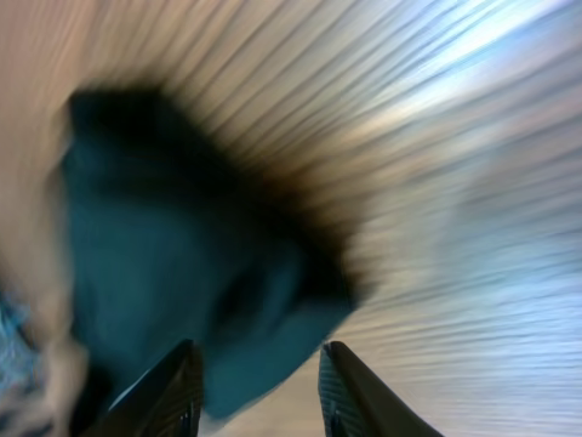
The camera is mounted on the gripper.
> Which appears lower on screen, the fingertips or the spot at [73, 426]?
The spot at [73, 426].
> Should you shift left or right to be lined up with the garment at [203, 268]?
Left.
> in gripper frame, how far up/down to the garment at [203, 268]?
36 millimeters down.
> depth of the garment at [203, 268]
200 millimeters.
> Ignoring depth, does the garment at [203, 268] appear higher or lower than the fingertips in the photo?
Higher.
